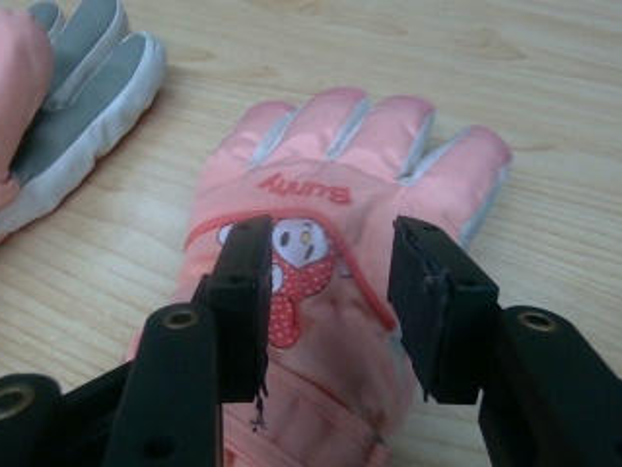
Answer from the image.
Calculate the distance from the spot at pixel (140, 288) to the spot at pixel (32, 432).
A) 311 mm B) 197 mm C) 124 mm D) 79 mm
C
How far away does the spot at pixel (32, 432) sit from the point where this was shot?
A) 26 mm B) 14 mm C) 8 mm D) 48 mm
D
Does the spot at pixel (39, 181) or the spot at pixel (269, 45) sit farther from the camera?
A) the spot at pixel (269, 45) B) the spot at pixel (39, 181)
A
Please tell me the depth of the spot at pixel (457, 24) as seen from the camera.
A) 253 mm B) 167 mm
A
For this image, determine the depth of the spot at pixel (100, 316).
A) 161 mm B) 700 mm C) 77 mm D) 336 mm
A
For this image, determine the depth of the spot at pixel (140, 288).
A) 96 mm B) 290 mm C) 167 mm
C
